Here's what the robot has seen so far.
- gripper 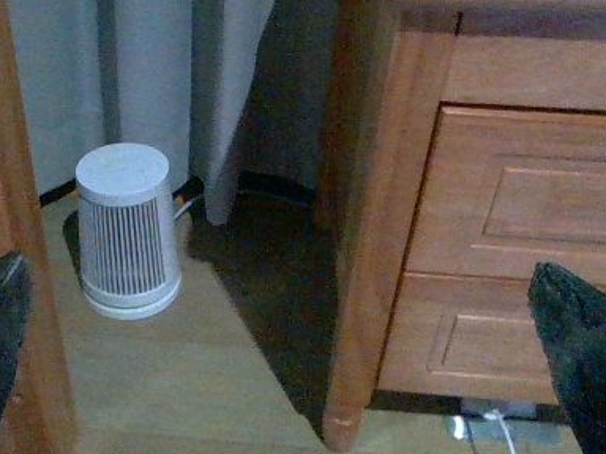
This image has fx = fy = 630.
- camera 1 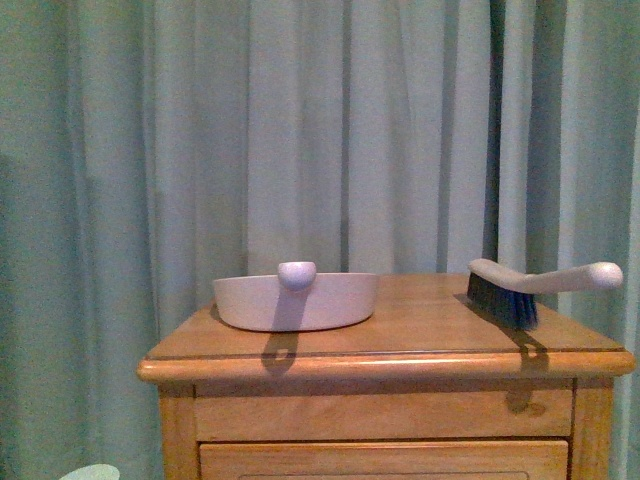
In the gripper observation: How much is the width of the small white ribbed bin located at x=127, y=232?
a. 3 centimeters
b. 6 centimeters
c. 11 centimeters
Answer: c
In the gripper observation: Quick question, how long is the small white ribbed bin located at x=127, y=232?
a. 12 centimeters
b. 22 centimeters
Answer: b
